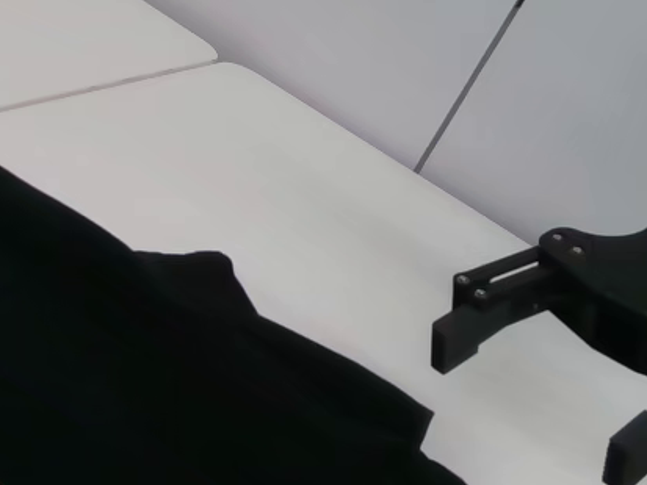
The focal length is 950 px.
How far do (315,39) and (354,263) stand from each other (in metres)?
0.283

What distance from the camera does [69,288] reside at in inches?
17.26

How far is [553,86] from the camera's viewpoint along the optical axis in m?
0.762

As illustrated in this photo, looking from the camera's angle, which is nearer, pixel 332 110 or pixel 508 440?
pixel 508 440

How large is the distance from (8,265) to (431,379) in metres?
0.240

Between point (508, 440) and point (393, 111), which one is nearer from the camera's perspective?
point (508, 440)

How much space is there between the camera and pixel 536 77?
0.764m

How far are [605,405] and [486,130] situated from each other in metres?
0.271

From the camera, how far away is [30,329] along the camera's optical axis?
40.4 centimetres

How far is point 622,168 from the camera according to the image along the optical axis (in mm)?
762

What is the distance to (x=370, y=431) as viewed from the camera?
434 millimetres

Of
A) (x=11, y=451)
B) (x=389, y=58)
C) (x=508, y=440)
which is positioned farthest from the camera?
(x=389, y=58)

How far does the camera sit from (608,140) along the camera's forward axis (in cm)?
75.9

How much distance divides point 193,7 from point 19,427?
22.53 inches

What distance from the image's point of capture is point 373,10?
0.798 meters

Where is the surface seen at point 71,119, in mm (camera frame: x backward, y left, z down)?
(-592, 158, -77)

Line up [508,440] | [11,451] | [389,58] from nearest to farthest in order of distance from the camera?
[11,451] < [508,440] < [389,58]

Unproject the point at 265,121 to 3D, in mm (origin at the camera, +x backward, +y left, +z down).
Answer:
(-754, 46, -96)

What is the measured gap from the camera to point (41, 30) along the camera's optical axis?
682 mm

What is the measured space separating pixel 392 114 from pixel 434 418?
37.9 cm

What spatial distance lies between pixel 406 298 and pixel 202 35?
0.369 metres

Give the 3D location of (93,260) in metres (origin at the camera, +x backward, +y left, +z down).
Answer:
(-0.459, 0.112, 0.009)
